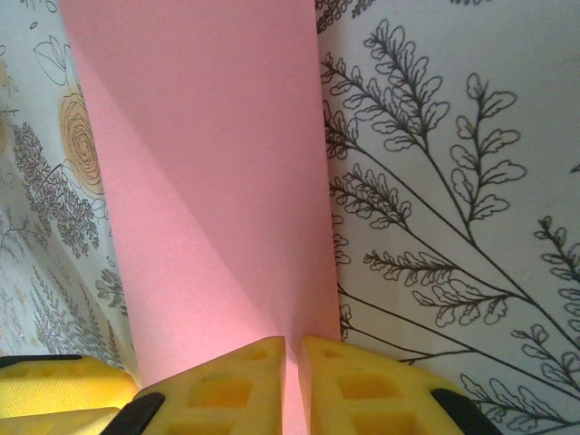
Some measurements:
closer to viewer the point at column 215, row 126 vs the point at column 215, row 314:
the point at column 215, row 126
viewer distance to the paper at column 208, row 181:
95 mm
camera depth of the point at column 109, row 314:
171 mm
